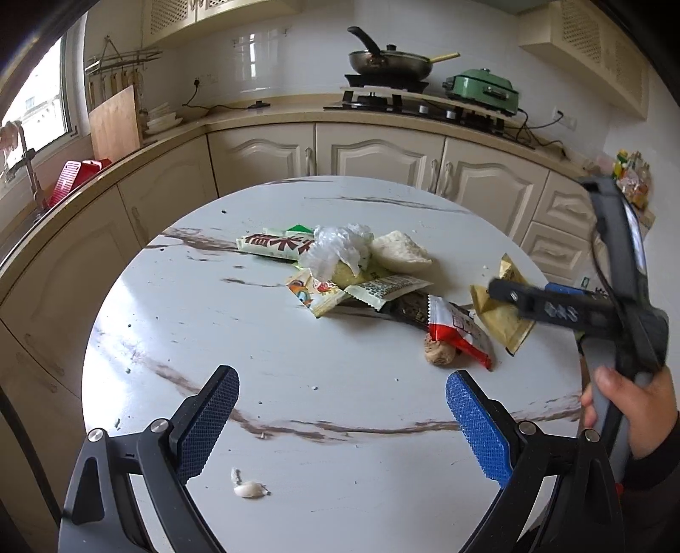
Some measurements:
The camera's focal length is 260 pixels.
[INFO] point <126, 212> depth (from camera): 20 in
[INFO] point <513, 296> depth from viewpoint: 8 in
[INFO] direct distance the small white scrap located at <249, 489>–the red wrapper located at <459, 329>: 8 in
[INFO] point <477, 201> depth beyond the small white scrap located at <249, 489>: 27 in
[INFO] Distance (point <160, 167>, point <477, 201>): 40 in
